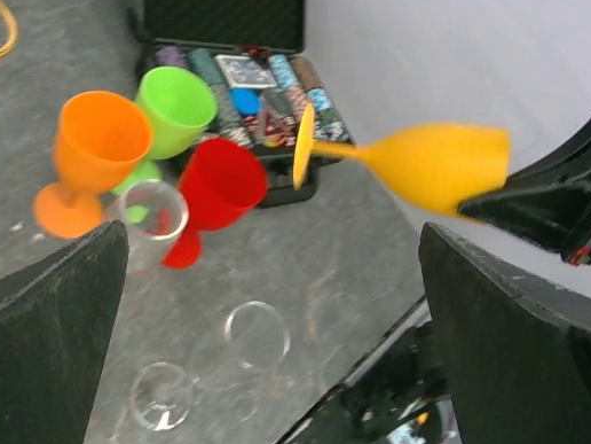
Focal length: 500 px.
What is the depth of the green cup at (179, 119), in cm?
55.4
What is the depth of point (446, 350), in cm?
12.6
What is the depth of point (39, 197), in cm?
56.0
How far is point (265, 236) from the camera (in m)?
0.708
